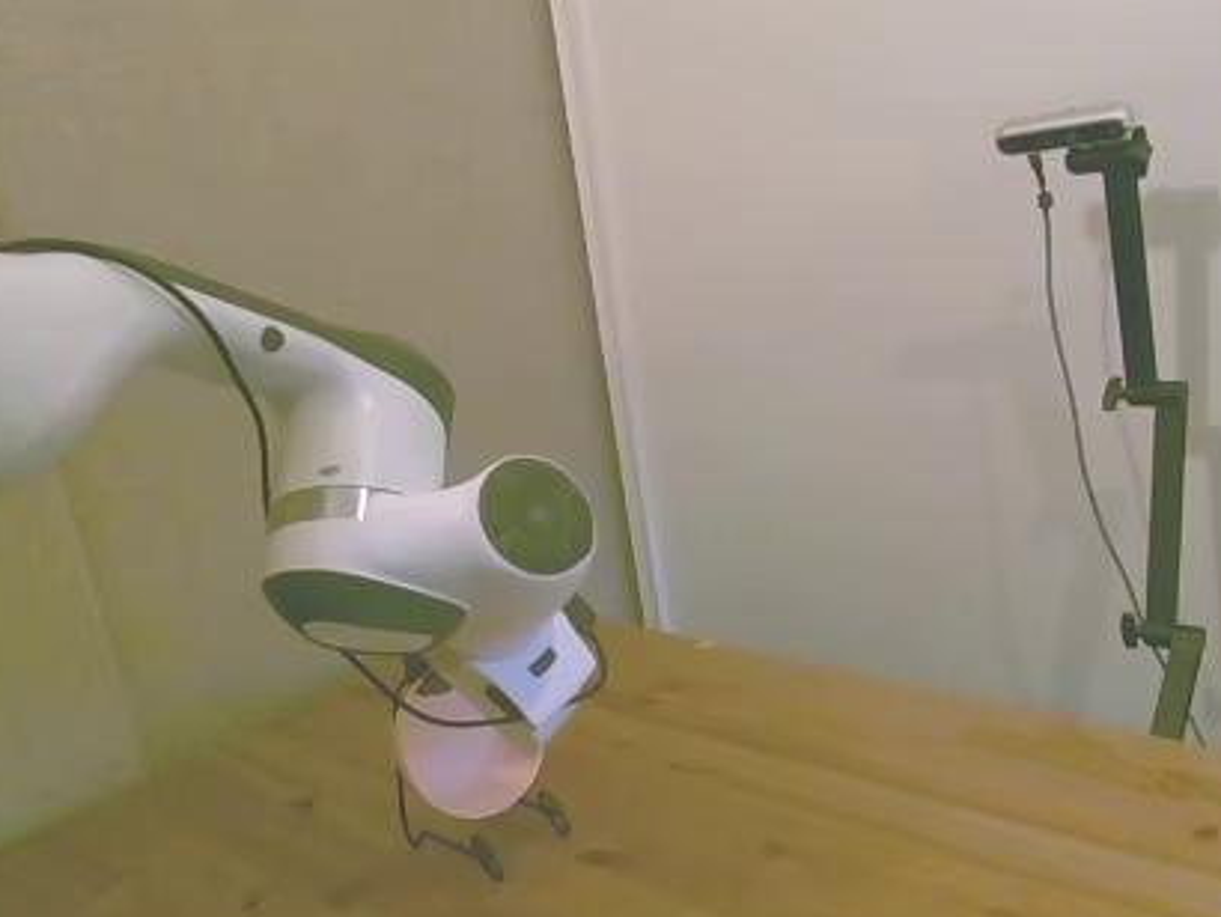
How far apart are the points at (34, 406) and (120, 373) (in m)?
0.057
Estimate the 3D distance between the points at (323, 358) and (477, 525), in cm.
13.1
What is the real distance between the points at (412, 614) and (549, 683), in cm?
14.7
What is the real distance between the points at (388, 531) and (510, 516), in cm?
6.5
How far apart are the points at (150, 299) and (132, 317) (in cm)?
1.8
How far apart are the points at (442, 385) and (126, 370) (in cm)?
19.3
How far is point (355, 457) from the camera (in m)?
0.638
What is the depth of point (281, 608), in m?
0.629
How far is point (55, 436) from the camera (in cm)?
48.9
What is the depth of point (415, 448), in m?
0.659
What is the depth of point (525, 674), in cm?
74.3
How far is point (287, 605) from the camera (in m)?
0.623
